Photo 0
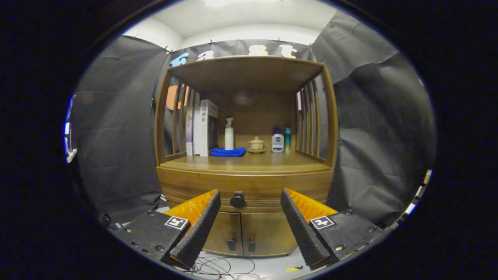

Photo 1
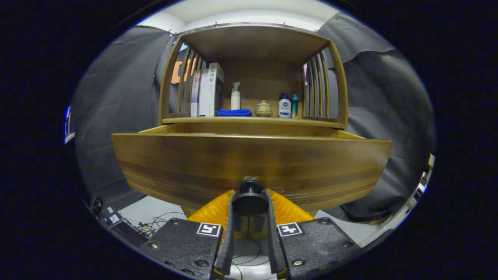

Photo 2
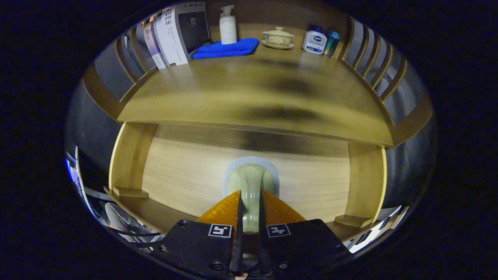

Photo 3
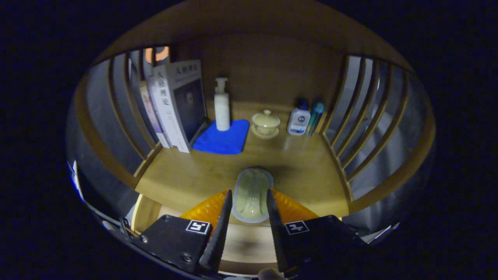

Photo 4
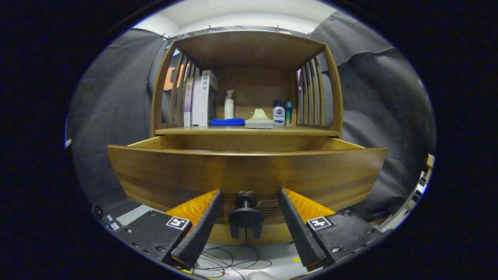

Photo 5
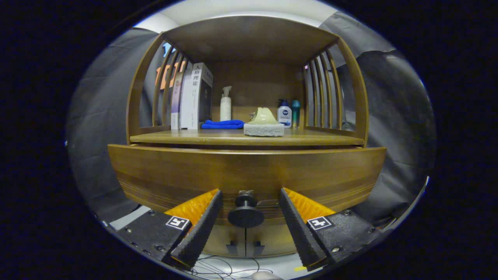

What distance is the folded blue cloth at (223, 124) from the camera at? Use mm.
391 mm
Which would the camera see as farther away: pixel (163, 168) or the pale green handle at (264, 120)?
the pale green handle at (264, 120)
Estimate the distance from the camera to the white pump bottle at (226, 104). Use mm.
473 mm
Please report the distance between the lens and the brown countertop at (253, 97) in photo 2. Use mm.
145 mm
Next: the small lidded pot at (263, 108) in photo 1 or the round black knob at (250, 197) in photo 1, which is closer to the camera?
the round black knob
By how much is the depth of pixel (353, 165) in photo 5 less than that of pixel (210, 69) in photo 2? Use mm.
28 mm
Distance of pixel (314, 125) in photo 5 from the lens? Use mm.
448 mm
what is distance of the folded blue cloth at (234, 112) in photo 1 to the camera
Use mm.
488 mm
